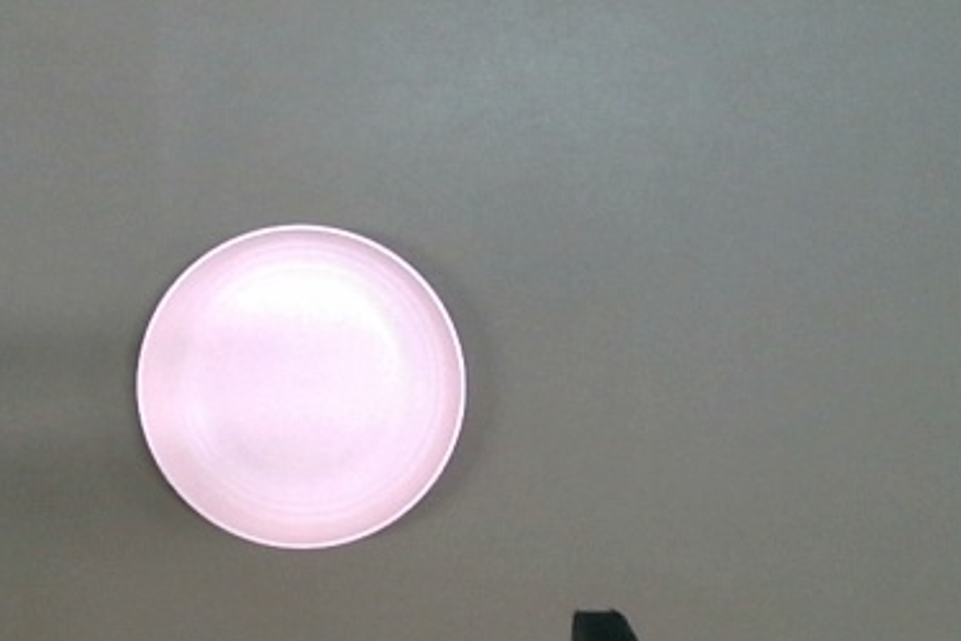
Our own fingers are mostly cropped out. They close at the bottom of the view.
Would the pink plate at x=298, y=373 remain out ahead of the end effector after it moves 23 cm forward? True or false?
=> true
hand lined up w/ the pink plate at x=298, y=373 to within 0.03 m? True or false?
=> false
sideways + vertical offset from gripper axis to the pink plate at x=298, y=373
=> left: 1.5 cm, then down: 5.3 cm
